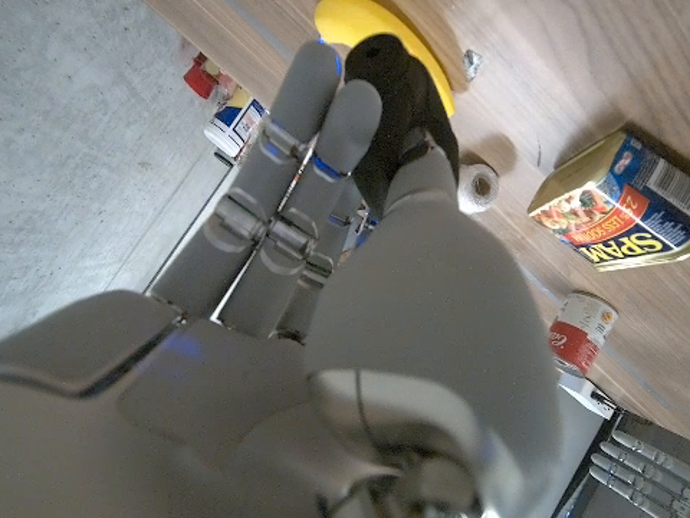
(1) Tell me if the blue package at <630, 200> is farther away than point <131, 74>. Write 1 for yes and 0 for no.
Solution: 0
